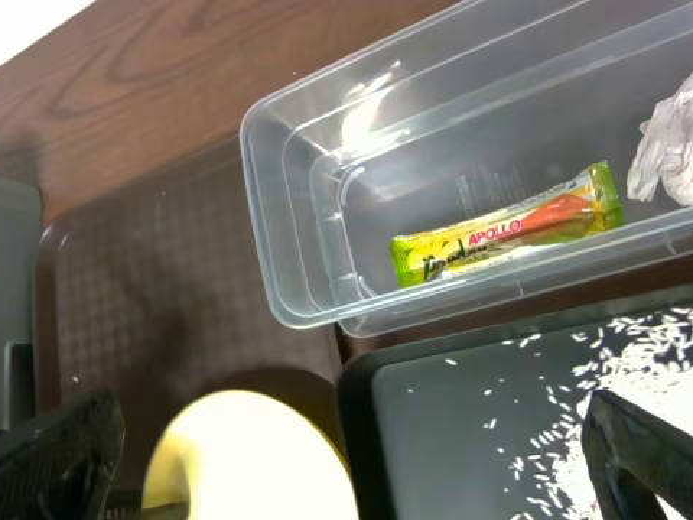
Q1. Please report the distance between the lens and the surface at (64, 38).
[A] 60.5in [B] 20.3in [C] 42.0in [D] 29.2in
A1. B

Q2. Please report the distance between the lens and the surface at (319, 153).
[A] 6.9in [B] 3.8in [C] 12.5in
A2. C

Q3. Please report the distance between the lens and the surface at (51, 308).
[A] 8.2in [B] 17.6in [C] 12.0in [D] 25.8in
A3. B

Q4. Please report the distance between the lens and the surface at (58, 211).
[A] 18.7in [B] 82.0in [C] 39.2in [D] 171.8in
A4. A

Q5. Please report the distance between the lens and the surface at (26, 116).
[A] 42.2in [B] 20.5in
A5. B

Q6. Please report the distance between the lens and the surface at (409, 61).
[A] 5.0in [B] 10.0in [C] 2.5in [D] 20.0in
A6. B

